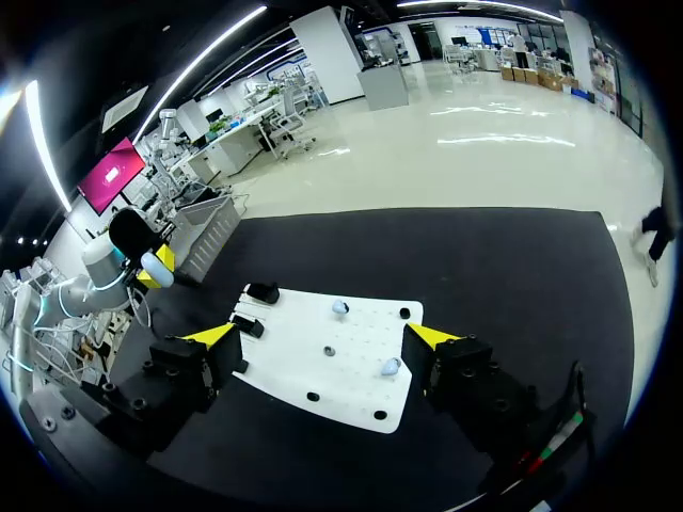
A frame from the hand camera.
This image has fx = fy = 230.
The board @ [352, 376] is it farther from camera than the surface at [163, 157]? No
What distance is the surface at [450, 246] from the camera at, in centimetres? 29.4
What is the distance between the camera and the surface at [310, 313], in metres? 0.306
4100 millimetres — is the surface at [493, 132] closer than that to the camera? Yes
